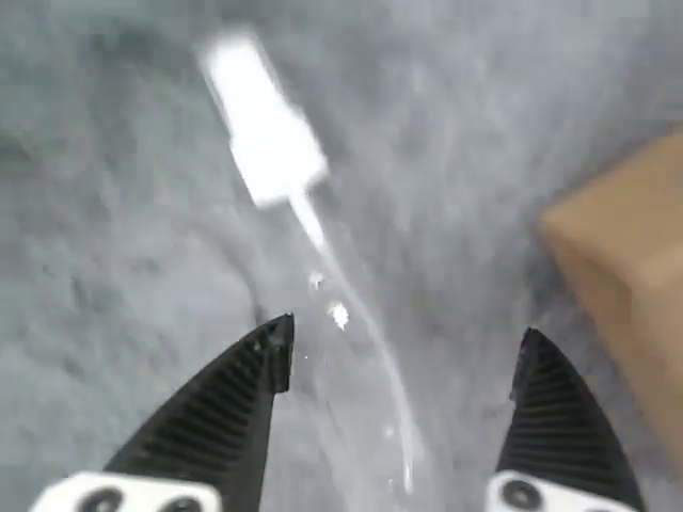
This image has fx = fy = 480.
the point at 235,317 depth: 168mm.
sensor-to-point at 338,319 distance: 170mm.
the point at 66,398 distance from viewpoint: 176mm.
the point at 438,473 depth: 193mm.
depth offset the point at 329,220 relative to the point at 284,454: -29mm.
